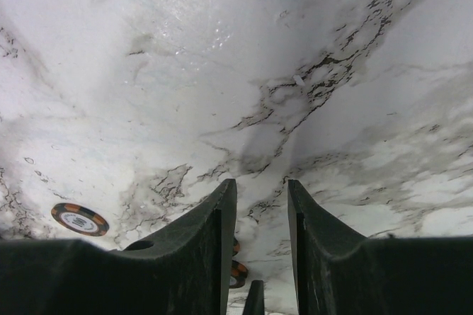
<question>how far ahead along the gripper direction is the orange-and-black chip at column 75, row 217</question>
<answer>20mm</answer>
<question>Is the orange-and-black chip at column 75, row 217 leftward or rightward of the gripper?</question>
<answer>left</answer>
